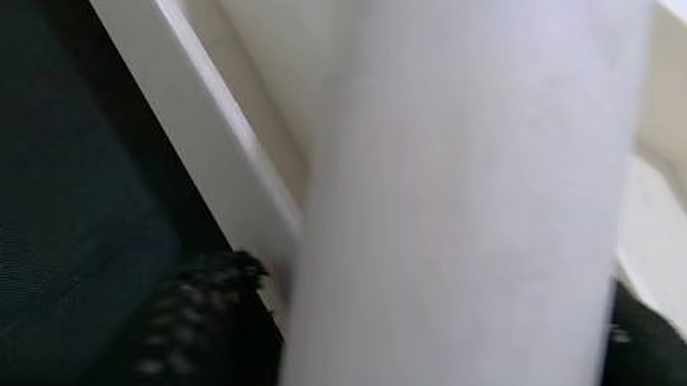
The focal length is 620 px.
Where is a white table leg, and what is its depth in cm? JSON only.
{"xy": [446, 262], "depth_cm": 6.1}
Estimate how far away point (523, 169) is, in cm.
6.2
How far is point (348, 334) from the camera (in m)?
0.063
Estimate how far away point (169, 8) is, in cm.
10.8
